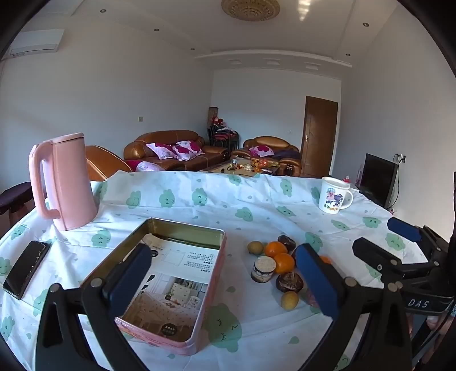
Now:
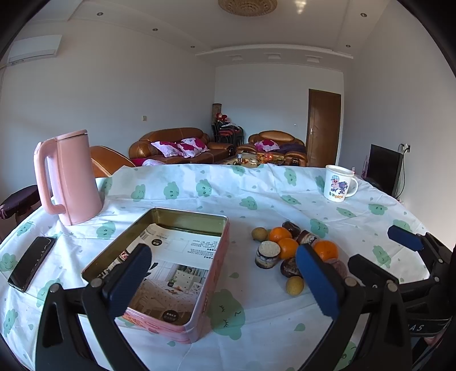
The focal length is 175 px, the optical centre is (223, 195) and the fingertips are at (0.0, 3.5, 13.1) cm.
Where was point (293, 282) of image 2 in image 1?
[288, 297]
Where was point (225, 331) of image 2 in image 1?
[222, 344]
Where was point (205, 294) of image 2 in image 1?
[204, 311]
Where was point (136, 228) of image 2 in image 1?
[132, 238]
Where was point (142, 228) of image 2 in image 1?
[138, 238]
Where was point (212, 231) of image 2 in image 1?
[208, 243]
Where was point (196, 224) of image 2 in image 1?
[192, 236]
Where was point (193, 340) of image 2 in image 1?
[192, 353]
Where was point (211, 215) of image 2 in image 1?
[208, 228]
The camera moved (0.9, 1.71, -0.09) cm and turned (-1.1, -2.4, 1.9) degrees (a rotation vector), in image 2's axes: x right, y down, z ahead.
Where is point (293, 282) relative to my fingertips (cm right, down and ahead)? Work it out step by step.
Same point in image 1: (288, 297)
Lens distortion: too large to triangulate
Estimated depth ≈ 18.9 cm
Right of the camera ≈ 9.0 cm
Down from the camera ≈ 11.1 cm
From the fingertips = (right, down, depth) − fingertips = (9.0, 11.1, 18.9) − (0.0, 3.5, 13.1) = (9.0, 7.6, 5.8) cm
Would closing now pinch that exact spot? no
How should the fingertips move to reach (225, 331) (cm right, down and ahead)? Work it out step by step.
Same point in image 1: (222, 344)
Lens distortion: too large to triangulate
Estimated depth ≈ 14.7 cm
Right of the camera ≈ 0.2 cm
Down from the camera ≈ 14.8 cm
From the fingertips = (right, down, depth) − fingertips = (0.2, 14.8, 14.7) − (0.0, 3.5, 13.1) = (0.2, 11.3, 1.6) cm
Would closing now pinch that exact spot? no
